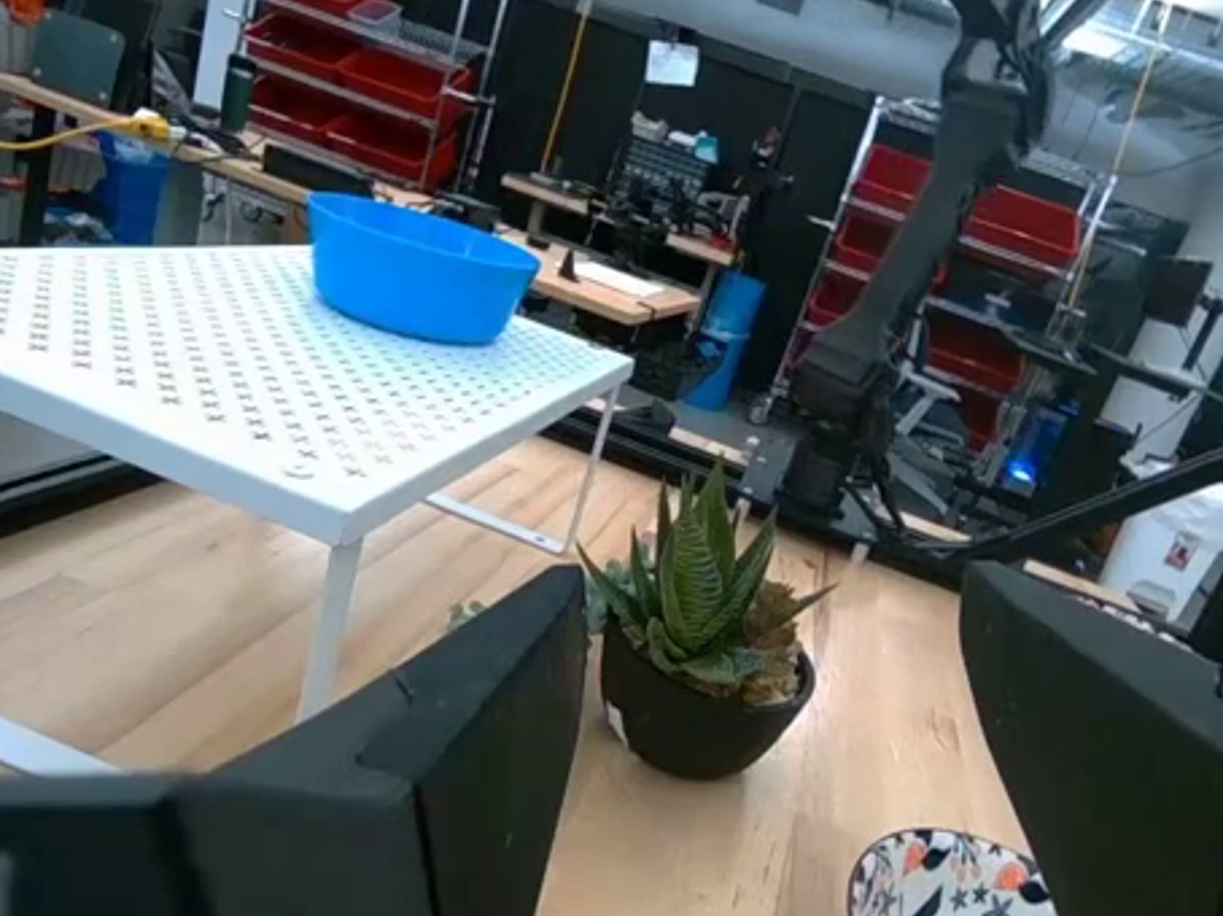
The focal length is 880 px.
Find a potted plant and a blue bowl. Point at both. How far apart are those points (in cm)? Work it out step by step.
Potted plant: at (704, 661), depth ≈ 36.0 cm
Blue bowl: at (416, 273), depth ≈ 41.2 cm
Difference across the image ≈ 21.9 cm
Depth difference = 41.2 - 36.0 = 5.2 cm
Straight-line distance = √(difference across the image² + depth difference²) = √(21.9² + 5.2²) = 22.5 cm
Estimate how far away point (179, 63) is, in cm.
280.6
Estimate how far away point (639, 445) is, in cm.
82.0
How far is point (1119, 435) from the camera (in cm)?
353.1
